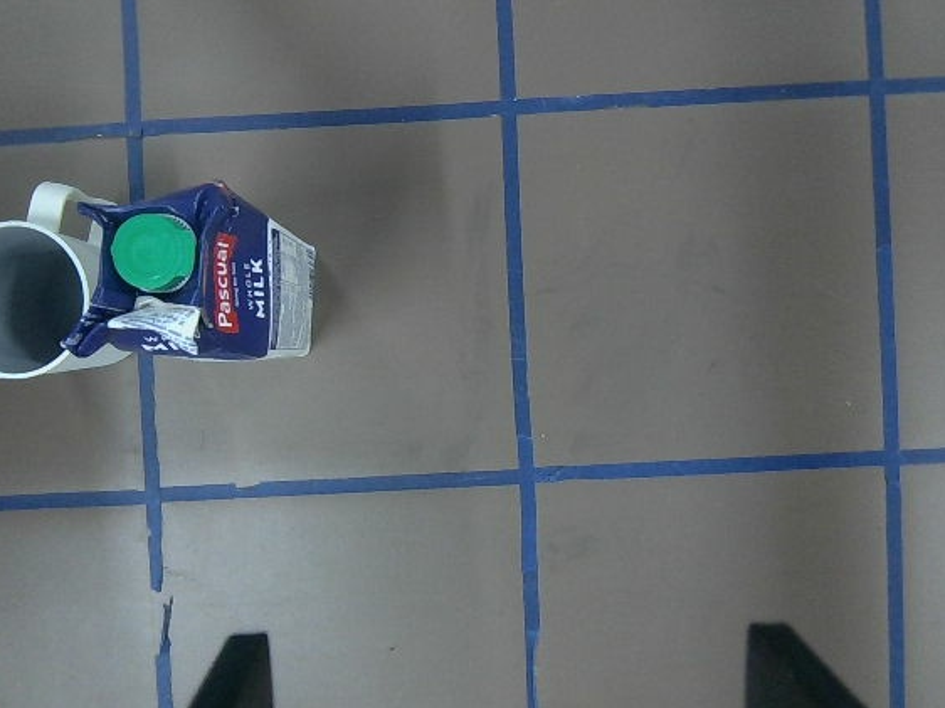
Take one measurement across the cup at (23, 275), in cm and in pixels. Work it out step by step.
Real span ≈ 9.0 cm
Endpoints: (16, 220), (38, 375)
Span in pixels = √((38 - 16)² + (375 - 220)²) = 157 px
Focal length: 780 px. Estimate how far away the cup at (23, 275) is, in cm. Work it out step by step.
Distance = focal length × real span / span in pixels = 780 × 9.0 / 157 = 44.7 cm
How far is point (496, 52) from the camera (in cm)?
49.9
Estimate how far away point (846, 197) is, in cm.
50.0
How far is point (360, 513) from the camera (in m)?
0.511
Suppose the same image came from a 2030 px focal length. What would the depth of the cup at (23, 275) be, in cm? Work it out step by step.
Distance = focal length × real span / span in pixels = 2030 × 9.0 / 157 = 116.4 cm
